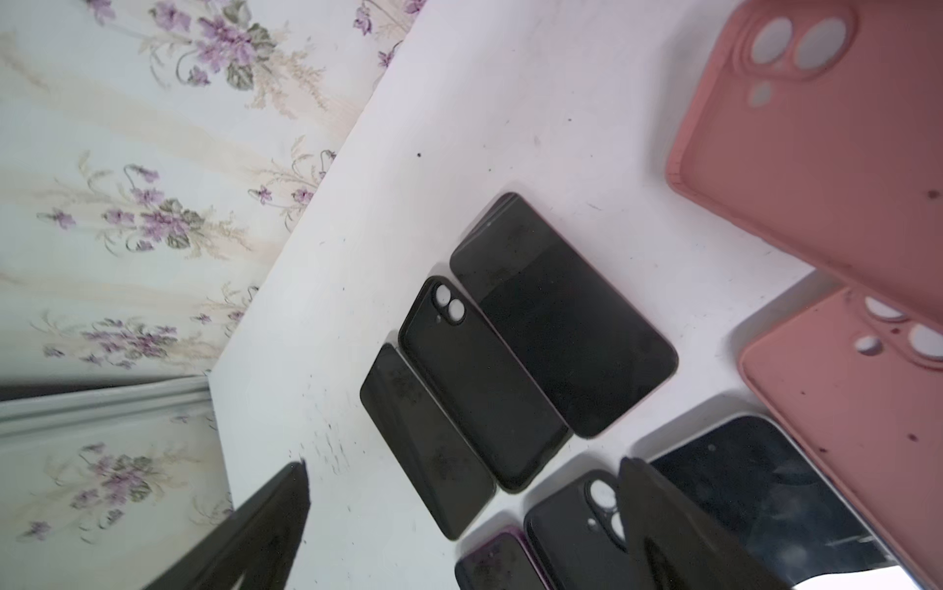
- what depth is the purple phone at (499, 566) at
Answer in a sentence.
- That's 224 mm.
- Would the gripper have to move left or right to meet the purple phone at (499, 566)? Answer in a sentence.
- I'm going with right.
- How far would the fingers have to move in a straight line to touch the pink silicone phone case at (820, 166)? Answer in a sentence.
- That's about 167 mm.
- Is the black case at (489, 396) left or right of the gripper, and by how much? Tell me briefly.
- About 20 mm to the right.
- How far is the black case at (489, 396) beyond where the jaws currently end, along the gripper axis? Tell me briefly.
- 122 mm forward.
- End effector frame, image vertical: up or down toward the purple phone at (499, 566)? Answer in a sentence.
- Go down to aim at the purple phone at (499, 566).
